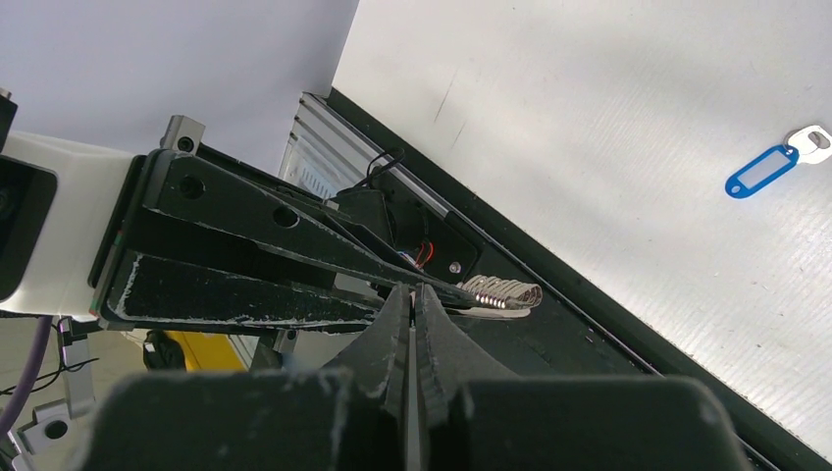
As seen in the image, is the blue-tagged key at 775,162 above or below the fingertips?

Above.

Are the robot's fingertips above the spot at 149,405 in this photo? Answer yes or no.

Yes.

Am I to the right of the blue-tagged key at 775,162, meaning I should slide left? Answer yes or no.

No.

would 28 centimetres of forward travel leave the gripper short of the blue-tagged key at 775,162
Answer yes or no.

No.

